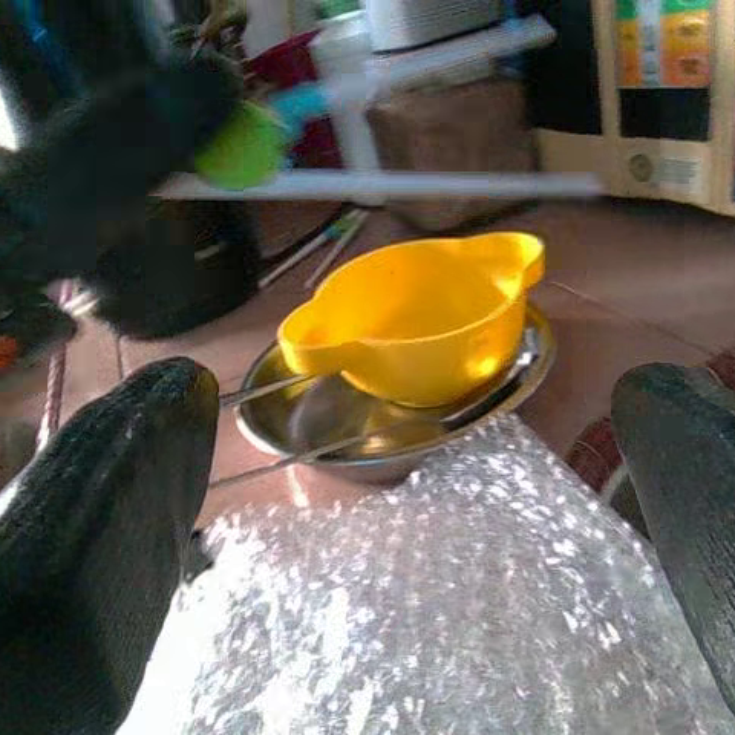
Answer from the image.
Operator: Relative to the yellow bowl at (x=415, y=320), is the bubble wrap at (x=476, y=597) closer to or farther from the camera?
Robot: closer
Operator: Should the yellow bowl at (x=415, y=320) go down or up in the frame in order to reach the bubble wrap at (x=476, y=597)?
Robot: down
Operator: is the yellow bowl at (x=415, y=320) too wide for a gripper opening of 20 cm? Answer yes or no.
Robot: No.
